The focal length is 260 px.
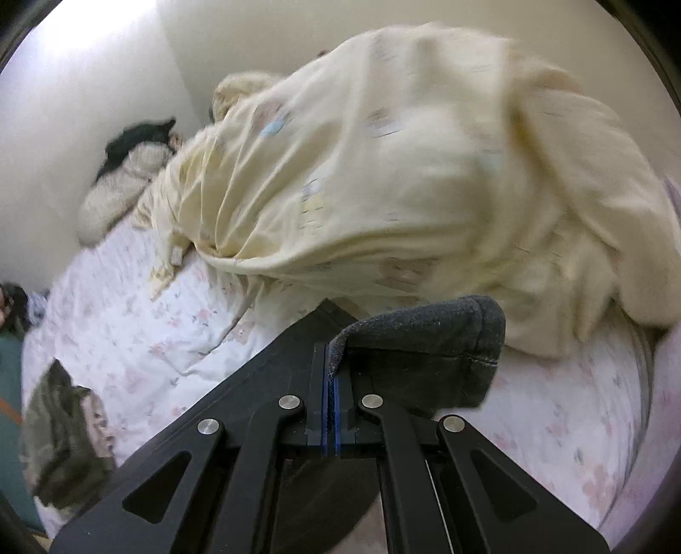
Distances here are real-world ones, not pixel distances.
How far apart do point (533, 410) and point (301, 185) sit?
1.182 ft

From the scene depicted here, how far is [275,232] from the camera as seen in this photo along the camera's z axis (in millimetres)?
257

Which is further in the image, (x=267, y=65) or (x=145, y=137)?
(x=145, y=137)

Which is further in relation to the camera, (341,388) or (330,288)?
(330,288)

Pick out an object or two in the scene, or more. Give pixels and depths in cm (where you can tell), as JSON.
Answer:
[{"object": "rumpled cream duvet", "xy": [404, 179], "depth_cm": 18.0}, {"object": "pants", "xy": [430, 341]}, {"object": "sheet", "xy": [128, 324], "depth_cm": 43.8}]

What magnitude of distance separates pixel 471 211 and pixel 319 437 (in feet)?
0.63

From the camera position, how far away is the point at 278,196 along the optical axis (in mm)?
248

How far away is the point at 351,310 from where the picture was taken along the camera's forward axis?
1.126 ft

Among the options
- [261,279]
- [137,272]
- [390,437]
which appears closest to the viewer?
[390,437]

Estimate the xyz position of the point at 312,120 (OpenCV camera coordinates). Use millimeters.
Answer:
(-19, -152, 209)

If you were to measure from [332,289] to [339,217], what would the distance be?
0.369 feet

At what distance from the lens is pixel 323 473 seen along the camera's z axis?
8.89 inches

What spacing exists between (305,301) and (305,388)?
0.29 m

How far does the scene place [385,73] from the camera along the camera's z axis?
0.17 metres

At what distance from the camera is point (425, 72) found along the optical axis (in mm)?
155

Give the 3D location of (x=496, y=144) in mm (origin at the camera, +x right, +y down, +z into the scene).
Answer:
(127, -108, 151)

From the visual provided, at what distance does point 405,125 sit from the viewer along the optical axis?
17.2cm

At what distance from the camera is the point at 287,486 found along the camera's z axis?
0.22m
